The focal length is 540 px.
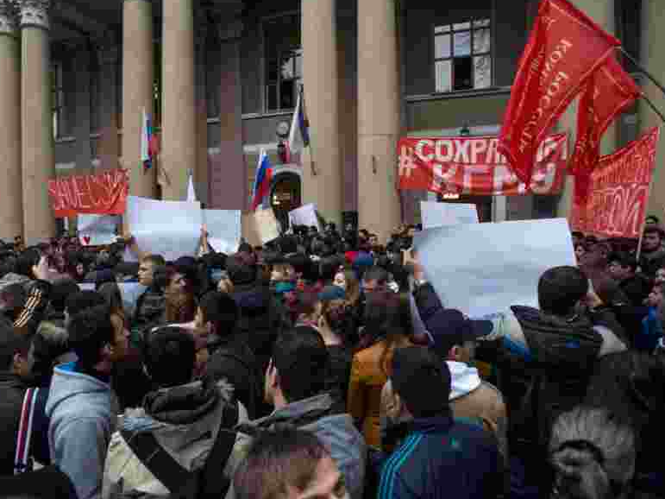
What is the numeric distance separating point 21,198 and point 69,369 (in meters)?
18.1

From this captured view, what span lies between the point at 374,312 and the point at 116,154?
2014cm

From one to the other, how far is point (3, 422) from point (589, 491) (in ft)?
7.31

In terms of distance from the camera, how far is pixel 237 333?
3.40 metres

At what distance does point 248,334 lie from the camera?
3516mm

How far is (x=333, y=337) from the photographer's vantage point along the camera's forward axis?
3.41 meters

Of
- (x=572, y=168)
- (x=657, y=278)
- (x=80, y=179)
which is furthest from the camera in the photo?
(x=80, y=179)

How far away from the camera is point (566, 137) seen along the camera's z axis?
33.4 feet

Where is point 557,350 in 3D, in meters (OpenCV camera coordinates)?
(0.98, 0.44, 2.45)

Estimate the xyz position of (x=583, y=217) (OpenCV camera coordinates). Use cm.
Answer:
(288, -37, 646)

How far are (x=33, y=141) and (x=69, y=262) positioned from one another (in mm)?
10910

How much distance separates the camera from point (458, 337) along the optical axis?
2921 millimetres

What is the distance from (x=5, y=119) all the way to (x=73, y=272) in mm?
13164

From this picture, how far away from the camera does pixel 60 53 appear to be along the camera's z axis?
73.4 feet

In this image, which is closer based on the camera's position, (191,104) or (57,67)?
(191,104)

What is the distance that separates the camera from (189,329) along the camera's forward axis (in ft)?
10.8

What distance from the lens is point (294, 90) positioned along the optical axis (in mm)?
18147

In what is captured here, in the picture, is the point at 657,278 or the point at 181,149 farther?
the point at 181,149

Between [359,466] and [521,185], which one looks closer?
[359,466]

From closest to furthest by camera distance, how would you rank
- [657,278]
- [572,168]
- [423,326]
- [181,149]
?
[423,326] < [657,278] < [572,168] < [181,149]

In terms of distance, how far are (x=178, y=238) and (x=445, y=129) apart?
1145 centimetres

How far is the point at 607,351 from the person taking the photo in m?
2.62

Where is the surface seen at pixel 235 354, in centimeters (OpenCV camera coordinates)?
(-54, 58, 295)
